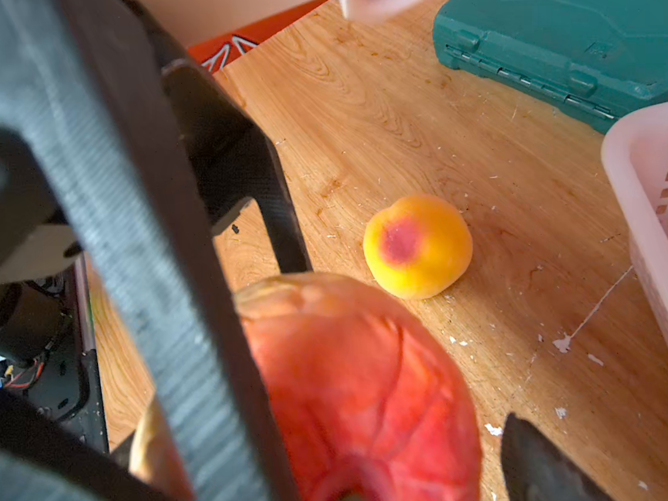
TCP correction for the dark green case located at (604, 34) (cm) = 24.5 to the right, 6.8 up
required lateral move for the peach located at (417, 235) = right
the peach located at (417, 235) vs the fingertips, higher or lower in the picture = higher
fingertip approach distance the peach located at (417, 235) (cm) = 18.3
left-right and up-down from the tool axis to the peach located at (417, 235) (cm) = 5.7 to the right, 4.6 down
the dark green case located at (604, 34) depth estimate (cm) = 35.9
